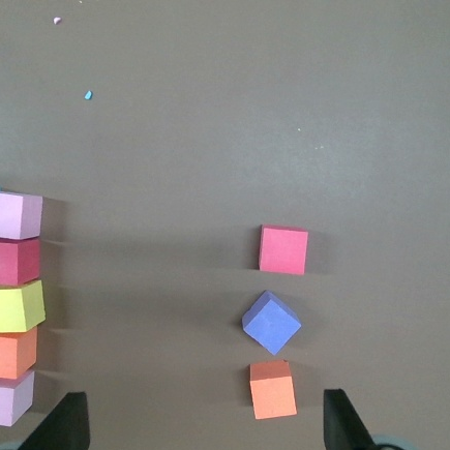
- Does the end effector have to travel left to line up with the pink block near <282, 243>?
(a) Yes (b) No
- (b) No
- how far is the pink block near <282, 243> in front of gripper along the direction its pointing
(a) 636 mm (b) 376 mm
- (b) 376 mm
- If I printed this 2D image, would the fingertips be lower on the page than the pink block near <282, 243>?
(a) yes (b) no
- (a) yes
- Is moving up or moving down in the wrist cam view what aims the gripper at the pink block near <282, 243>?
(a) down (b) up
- (b) up
